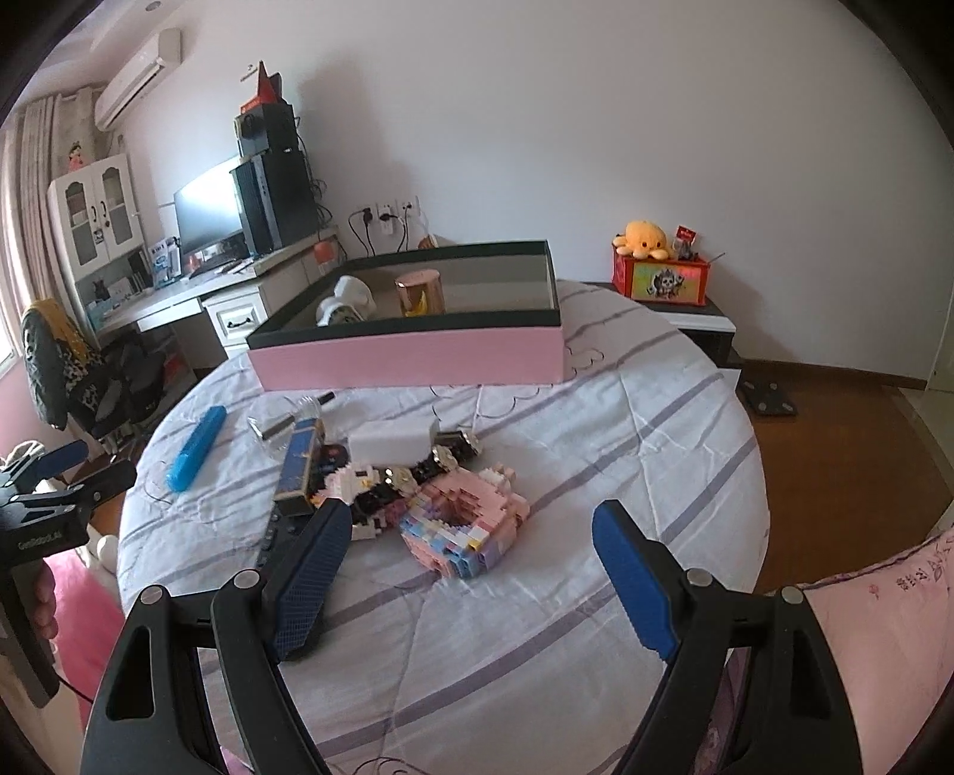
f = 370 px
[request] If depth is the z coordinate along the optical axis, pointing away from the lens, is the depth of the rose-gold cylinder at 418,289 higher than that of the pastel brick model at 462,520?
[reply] yes
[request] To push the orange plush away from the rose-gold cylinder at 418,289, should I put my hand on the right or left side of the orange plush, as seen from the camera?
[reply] left
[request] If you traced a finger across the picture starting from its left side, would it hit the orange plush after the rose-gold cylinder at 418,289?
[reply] yes
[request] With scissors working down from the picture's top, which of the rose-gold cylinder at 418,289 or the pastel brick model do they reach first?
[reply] the rose-gold cylinder
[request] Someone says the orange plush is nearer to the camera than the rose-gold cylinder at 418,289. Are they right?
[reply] no
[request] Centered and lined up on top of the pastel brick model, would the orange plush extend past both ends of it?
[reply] yes
